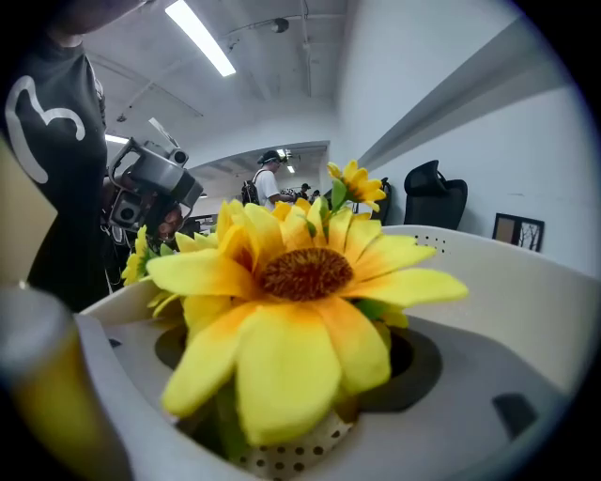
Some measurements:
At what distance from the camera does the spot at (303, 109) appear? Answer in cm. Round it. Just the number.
206
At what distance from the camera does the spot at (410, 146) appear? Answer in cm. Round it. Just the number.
75
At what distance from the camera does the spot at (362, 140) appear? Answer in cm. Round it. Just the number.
128
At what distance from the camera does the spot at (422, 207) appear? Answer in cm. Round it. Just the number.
64
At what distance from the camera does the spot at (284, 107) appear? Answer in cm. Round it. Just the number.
207
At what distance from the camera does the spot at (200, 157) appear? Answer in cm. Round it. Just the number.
246
